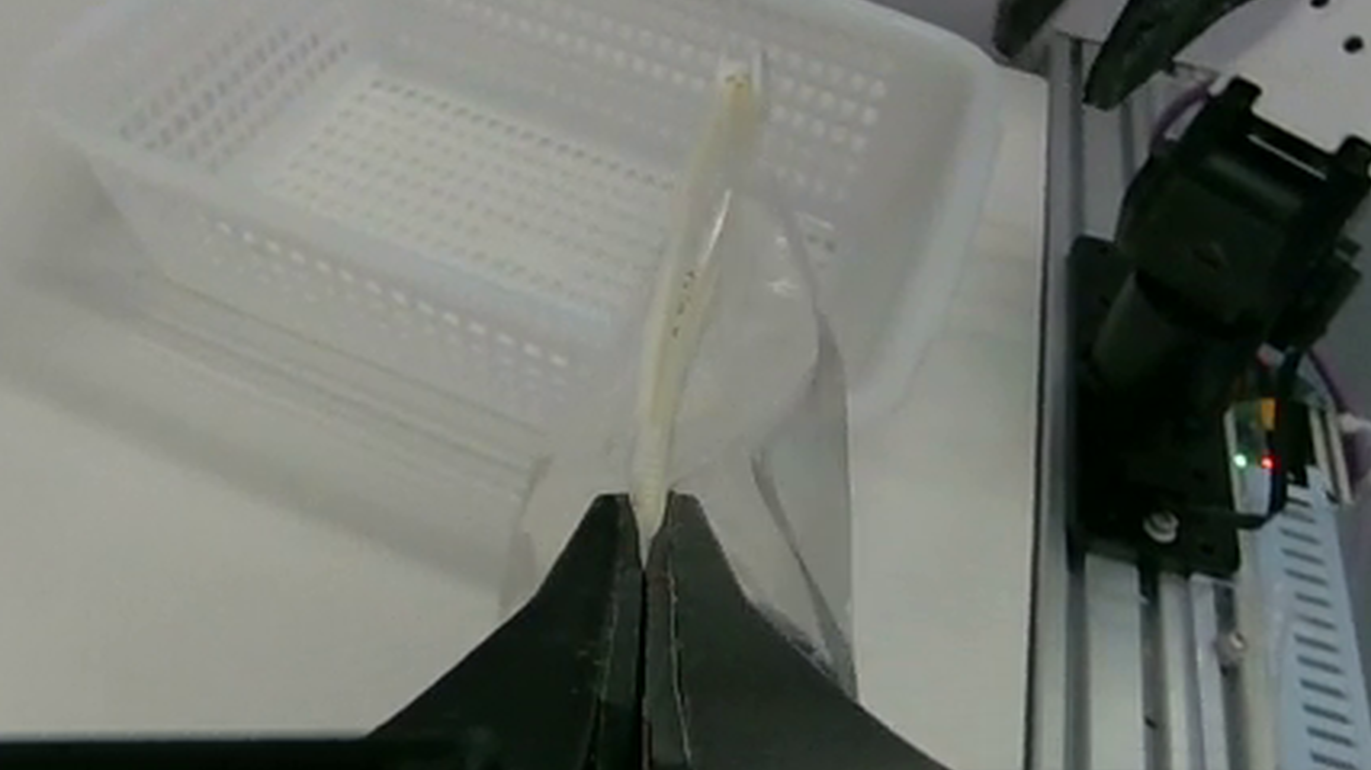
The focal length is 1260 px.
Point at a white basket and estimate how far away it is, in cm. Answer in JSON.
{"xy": [386, 117], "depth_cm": 64.0}
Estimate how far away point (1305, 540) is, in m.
0.532
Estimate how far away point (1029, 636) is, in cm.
48.8
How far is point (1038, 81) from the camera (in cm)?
76.2
